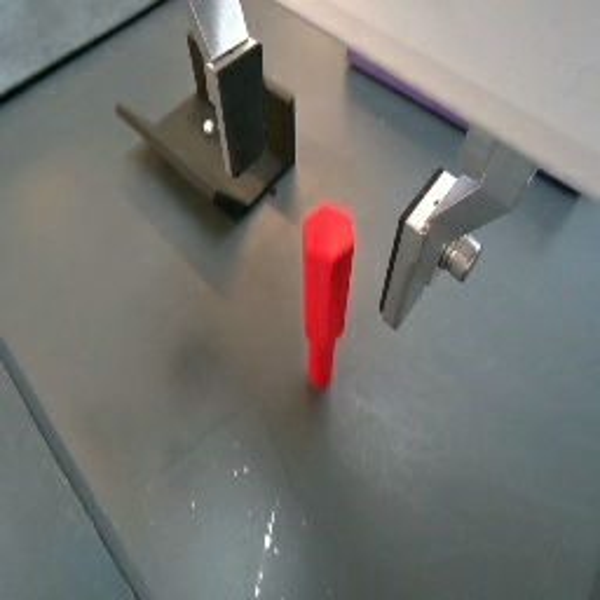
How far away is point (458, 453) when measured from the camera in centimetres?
20.5

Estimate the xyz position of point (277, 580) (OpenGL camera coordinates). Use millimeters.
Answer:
(-8, -105, -181)

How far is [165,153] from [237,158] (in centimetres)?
13.9

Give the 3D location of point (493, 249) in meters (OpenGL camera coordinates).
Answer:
(0.146, 0.027, -0.265)

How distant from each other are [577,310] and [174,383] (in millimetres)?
266

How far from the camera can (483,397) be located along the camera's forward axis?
0.219 m

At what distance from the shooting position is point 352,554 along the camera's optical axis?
0.608ft

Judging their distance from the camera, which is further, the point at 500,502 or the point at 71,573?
the point at 500,502

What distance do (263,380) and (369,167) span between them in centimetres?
16.6

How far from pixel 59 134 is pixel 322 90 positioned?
248 millimetres

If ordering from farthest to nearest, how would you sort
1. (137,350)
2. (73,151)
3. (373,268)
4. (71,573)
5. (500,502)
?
(73,151) → (373,268) → (137,350) → (500,502) → (71,573)

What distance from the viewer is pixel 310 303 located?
167 millimetres

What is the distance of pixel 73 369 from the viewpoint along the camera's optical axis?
0.766 feet

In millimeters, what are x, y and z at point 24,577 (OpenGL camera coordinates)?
(-117, -91, -158)

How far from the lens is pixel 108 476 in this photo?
0.204 meters

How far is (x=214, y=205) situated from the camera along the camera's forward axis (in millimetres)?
292

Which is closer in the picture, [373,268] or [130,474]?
[130,474]

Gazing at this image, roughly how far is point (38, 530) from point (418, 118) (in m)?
0.351

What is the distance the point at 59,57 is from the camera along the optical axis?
378 millimetres

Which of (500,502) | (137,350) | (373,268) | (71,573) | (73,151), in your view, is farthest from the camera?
(73,151)

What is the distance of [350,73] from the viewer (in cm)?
36.3

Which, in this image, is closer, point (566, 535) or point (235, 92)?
point (235, 92)

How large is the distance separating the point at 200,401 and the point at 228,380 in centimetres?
1.9
